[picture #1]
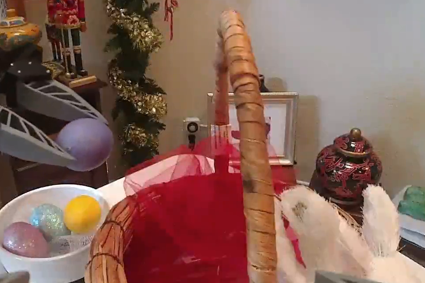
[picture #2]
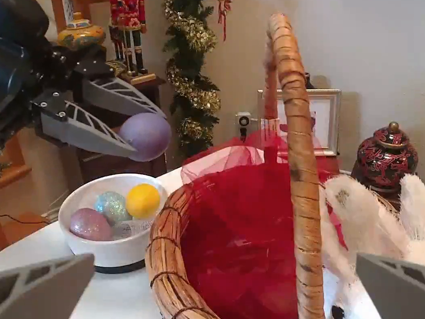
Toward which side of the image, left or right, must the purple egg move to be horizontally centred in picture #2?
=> right
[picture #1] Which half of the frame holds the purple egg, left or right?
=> left
